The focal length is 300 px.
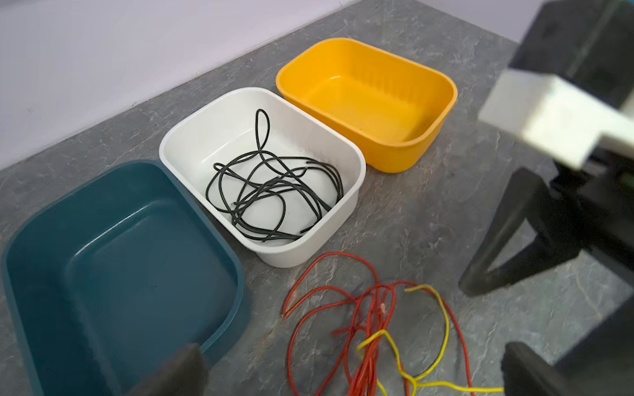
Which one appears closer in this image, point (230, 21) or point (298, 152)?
point (298, 152)

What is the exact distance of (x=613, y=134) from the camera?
0.088 metres

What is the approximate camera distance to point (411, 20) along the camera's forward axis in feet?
2.089

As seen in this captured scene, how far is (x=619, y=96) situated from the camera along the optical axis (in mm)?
85

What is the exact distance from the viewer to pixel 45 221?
1.155 feet

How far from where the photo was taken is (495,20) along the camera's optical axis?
23.20 inches

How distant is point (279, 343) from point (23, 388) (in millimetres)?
243

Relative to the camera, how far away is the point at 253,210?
0.396m

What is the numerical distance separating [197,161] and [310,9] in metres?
0.466

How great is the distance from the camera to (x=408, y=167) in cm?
39.3

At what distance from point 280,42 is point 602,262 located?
629 millimetres

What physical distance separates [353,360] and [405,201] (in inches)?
7.29

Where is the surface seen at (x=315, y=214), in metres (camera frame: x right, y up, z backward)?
(0.000, -0.018, -0.373)

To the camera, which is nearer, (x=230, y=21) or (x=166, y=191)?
(x=166, y=191)

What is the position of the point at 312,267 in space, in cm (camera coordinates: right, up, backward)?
(-0.3, -7.4, -34.5)

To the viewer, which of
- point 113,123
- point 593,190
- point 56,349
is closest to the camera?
point 593,190

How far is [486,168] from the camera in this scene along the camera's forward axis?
39.2 cm

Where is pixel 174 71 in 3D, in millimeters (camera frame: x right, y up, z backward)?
(-266, 223, -594)

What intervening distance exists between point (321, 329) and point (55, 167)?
0.462 metres

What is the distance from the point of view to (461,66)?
0.526 m

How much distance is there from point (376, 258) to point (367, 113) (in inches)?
9.27

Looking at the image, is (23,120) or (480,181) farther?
(23,120)

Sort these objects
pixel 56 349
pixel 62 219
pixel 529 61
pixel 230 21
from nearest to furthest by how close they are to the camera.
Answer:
pixel 529 61, pixel 56 349, pixel 62 219, pixel 230 21
